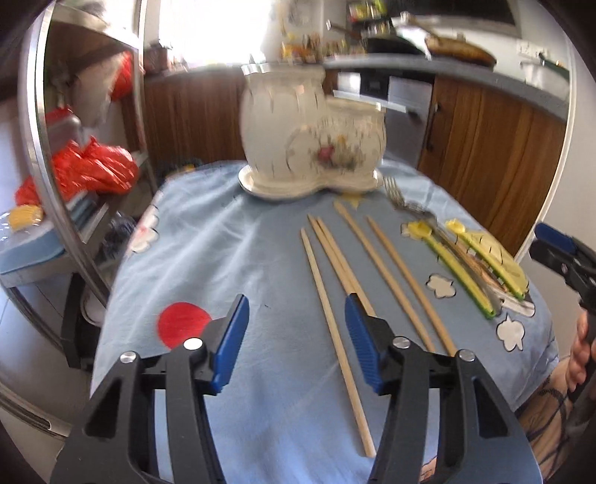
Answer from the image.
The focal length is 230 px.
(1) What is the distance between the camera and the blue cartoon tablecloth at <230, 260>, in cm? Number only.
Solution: 17.9
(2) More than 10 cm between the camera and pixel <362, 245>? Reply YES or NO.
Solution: YES.
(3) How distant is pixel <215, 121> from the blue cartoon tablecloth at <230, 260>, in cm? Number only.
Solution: 142.1
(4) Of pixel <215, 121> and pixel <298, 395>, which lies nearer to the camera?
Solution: pixel <298, 395>
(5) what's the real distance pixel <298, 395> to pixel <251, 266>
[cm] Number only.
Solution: 10.3
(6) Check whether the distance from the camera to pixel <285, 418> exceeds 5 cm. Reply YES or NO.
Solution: YES.
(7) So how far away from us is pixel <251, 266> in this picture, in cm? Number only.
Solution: 17.7
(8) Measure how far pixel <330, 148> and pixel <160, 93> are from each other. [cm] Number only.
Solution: 142.1
